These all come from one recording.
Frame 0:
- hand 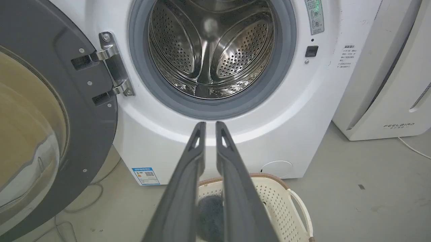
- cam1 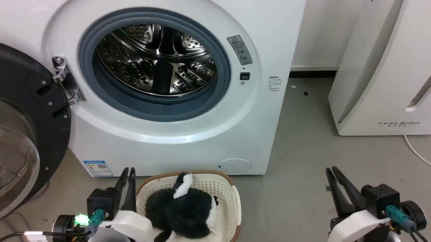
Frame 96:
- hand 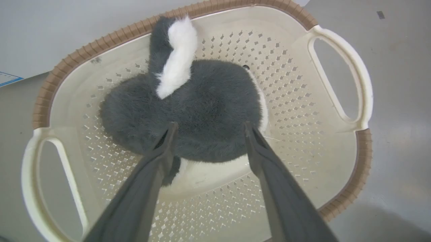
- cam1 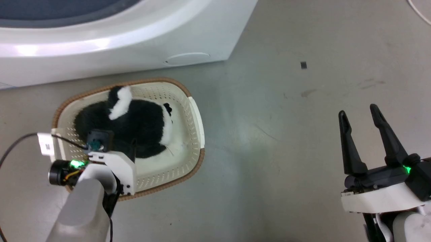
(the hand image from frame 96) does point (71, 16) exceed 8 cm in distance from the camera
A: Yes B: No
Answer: A
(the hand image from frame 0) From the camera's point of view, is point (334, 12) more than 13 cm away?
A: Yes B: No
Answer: A
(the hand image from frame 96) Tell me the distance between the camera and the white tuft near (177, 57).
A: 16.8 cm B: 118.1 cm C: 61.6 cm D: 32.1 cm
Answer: A
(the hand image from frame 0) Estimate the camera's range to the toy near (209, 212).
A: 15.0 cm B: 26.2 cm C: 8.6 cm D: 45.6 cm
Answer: D
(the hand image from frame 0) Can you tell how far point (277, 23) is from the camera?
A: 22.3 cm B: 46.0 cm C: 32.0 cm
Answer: C
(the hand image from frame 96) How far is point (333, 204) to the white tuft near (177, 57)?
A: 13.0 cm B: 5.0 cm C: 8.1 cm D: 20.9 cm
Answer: D
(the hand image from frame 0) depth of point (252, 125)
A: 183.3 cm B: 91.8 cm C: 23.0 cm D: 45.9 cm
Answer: D
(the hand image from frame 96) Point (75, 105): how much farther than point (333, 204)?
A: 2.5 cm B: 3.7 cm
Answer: A
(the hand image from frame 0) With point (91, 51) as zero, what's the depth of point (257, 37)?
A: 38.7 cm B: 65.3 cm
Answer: A
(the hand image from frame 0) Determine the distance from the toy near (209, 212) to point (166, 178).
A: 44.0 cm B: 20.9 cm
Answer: B
